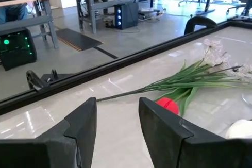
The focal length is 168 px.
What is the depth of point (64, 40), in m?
2.943
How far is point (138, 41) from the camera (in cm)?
252.8
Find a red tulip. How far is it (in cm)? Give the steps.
Pixel: (170, 105)
Opposite edges: (160, 99), (178, 110)
Size in pixels = sqrt((178 - 160)^2 + (110 - 99)^2) = 21 px
True size ≈ 3.0 cm
Distance = focal length * true size / size in pixels = 168 * 3.0 / 21 = 24.0 cm
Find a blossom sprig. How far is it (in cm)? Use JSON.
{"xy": [224, 67], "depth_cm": 29.9}
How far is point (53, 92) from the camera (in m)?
0.343
